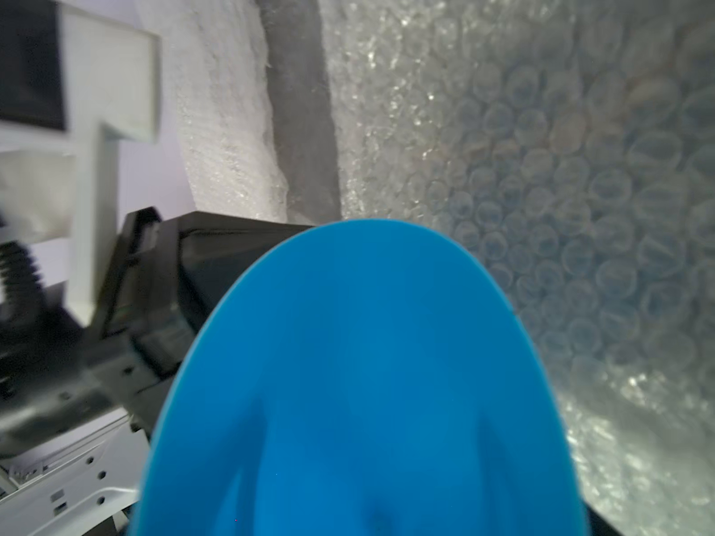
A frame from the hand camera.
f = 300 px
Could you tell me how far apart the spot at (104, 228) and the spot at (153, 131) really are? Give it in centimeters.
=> 4.0
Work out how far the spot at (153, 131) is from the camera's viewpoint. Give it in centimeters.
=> 8.7
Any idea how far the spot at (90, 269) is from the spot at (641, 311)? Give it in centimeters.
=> 16.8
